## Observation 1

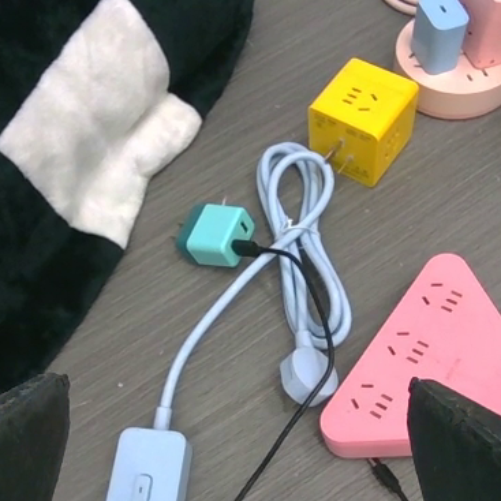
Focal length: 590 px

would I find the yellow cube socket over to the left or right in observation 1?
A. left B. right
B
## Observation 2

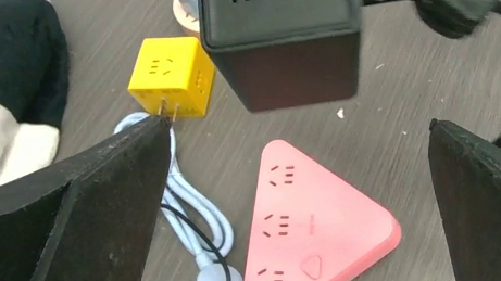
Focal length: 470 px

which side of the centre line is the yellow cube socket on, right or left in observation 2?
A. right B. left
B
